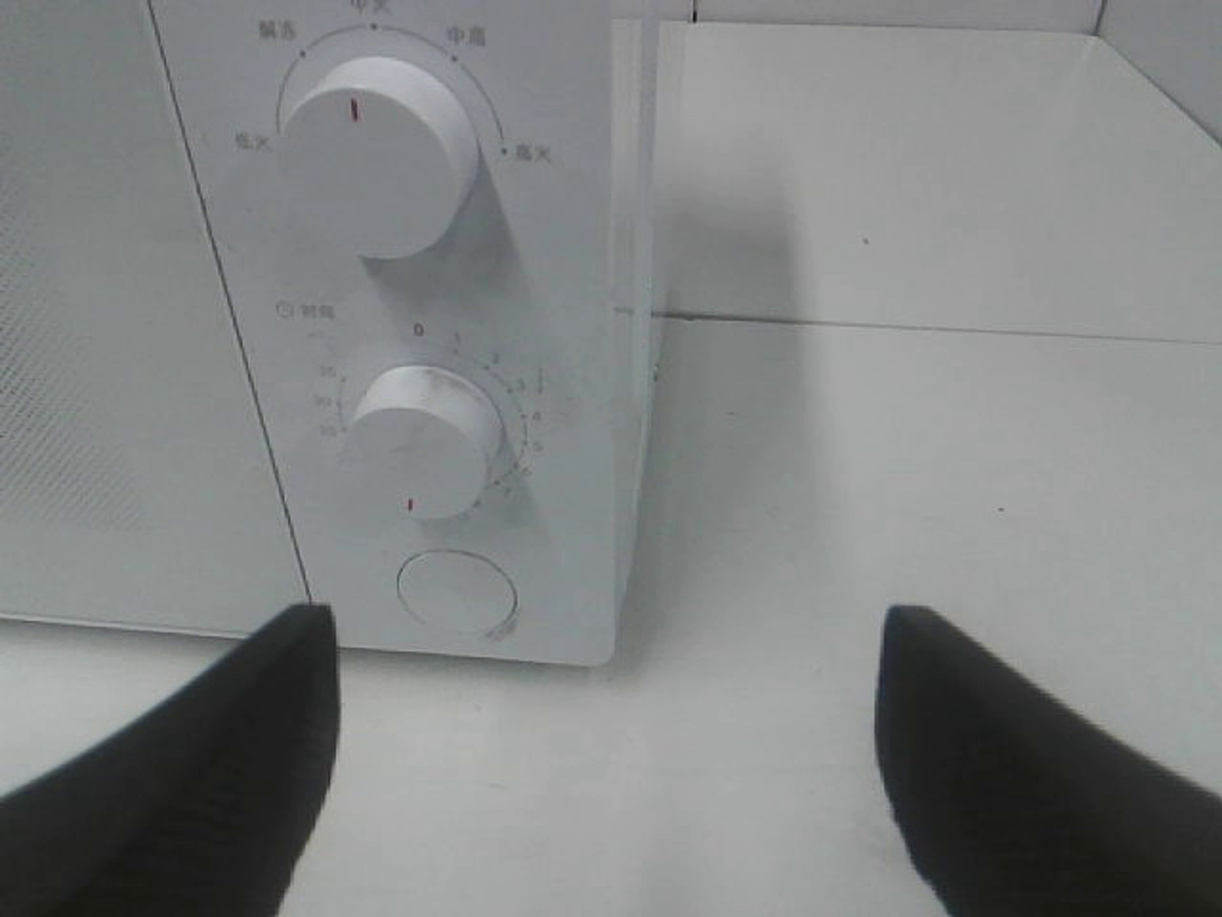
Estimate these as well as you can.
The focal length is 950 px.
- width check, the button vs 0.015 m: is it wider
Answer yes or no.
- Yes.
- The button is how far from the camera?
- Approximately 0.28 m.
